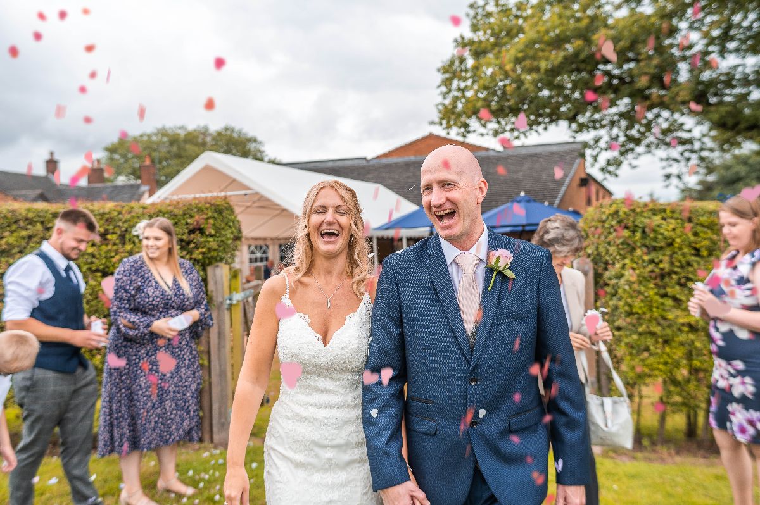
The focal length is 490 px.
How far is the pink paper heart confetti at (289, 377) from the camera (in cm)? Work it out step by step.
Endpoints: (291, 362), (291, 389)
True span ≈ 12.6 cm
Span in the image = 389 - 362 = 27 px
Distance = focal length × true span / span in the image = 490 × 12.6 / 27 = 228.7 cm
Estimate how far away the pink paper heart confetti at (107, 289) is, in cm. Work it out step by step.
Endpoints: (110, 275), (108, 299)
True span ≈ 24.8 cm
Span in the image = √((110 - 108)² + (299 - 275)²) = 24 px
Distance = focal length × true span / span in the image = 490 × 24.8 / 24 = 506.3 cm
